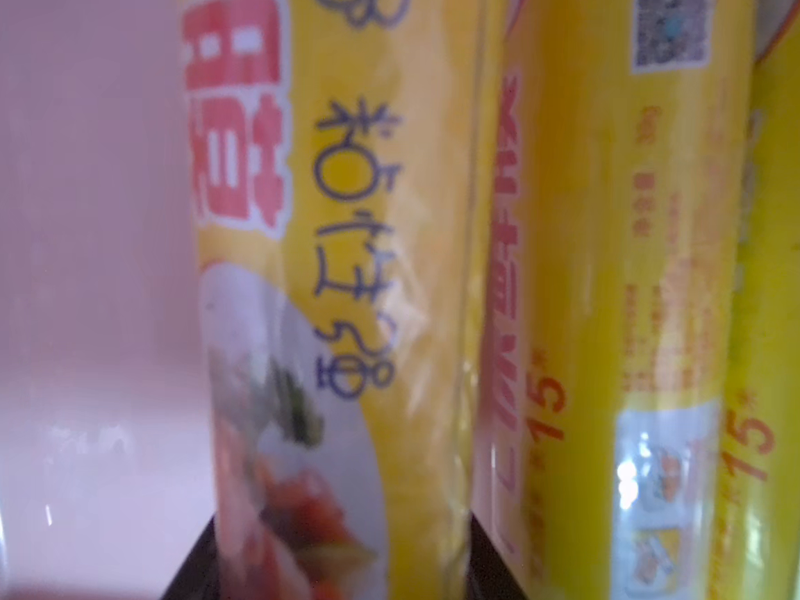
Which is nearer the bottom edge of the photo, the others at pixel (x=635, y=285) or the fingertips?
the fingertips
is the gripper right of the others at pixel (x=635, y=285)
nope
